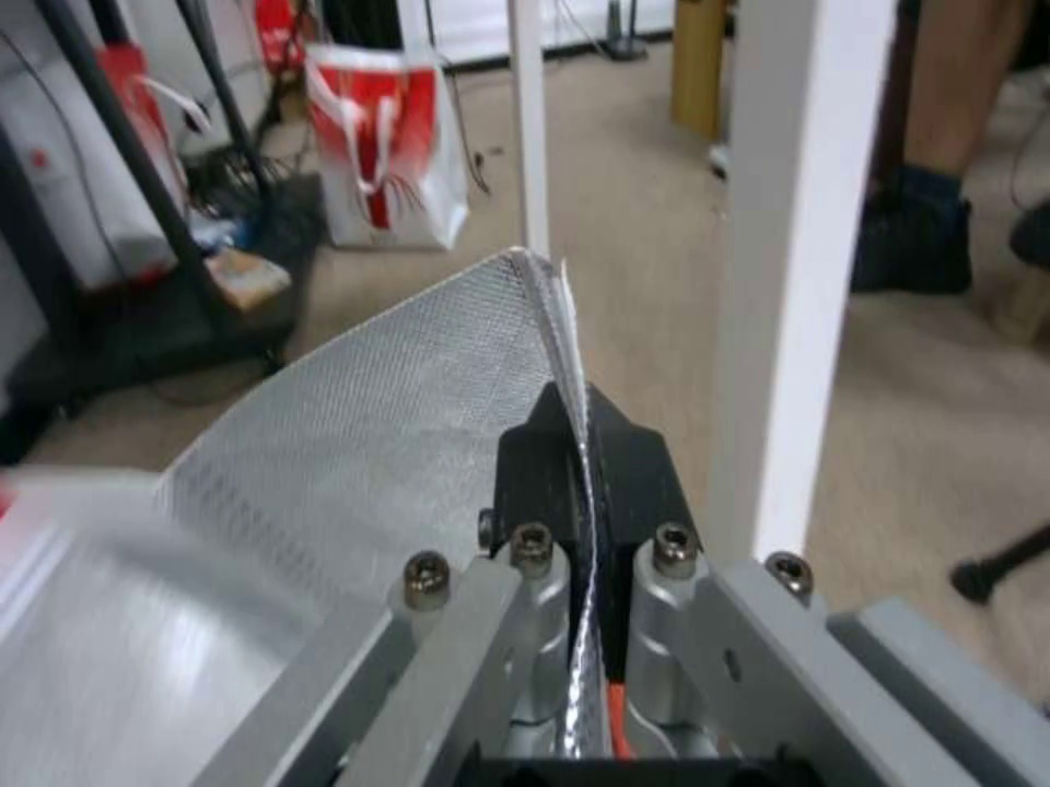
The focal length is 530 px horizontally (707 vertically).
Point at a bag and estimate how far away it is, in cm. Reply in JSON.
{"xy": [381, 107], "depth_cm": 107.8}
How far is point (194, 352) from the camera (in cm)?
84.7
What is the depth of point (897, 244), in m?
0.892
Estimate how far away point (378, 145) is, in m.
1.097
